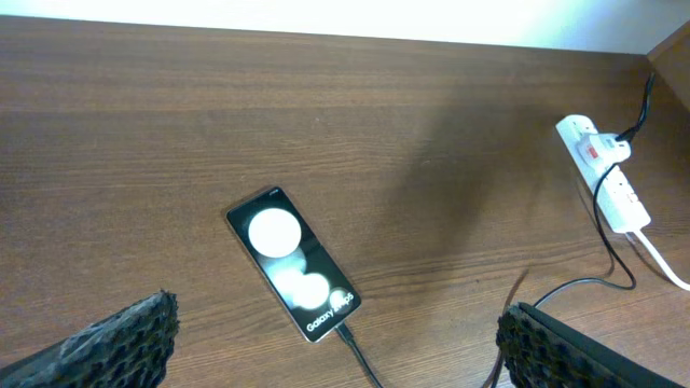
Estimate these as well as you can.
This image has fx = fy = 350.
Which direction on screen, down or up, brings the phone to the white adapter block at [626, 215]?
Up
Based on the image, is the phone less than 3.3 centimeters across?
No
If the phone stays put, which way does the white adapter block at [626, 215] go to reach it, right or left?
Left
